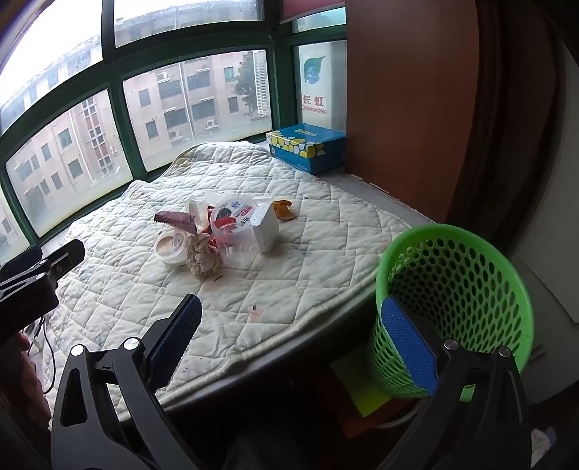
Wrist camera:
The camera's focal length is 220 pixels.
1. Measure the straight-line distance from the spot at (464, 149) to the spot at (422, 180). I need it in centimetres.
The distance is about 12.0 centimetres.
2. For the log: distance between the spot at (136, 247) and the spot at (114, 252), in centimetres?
It comes to 6.9 centimetres.
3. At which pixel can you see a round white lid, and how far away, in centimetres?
(172, 247), 33.8 centimetres
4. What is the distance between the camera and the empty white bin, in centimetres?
I don't see the empty white bin anywhere in the frame.
